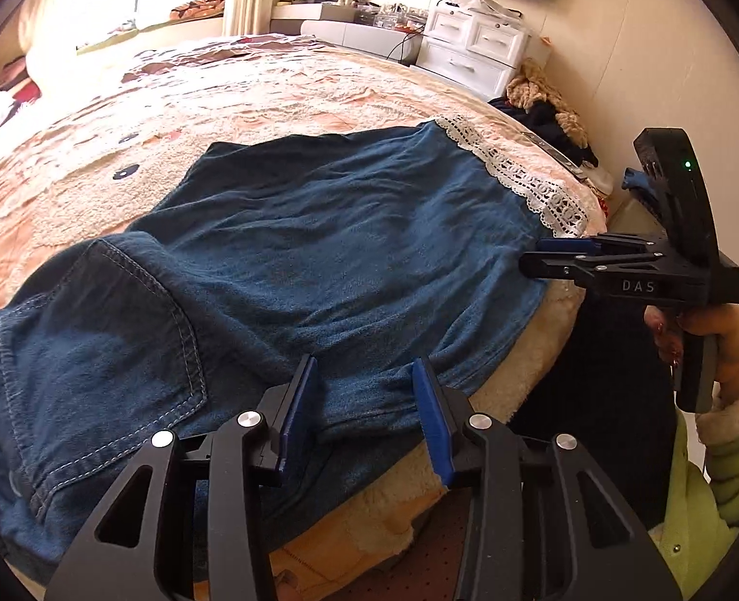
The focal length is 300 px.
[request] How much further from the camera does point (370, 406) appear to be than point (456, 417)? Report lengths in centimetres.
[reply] 2.7
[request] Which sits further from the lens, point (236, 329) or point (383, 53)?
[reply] point (383, 53)
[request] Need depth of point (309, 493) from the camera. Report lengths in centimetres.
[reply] 8.4
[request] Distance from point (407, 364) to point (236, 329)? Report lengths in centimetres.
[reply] 7.2
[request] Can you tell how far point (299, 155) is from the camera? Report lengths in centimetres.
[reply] 19.2
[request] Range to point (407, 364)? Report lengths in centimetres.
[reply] 12.5
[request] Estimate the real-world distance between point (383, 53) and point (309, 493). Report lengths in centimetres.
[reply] 185.0
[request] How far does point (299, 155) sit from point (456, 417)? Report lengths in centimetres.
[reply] 19.3
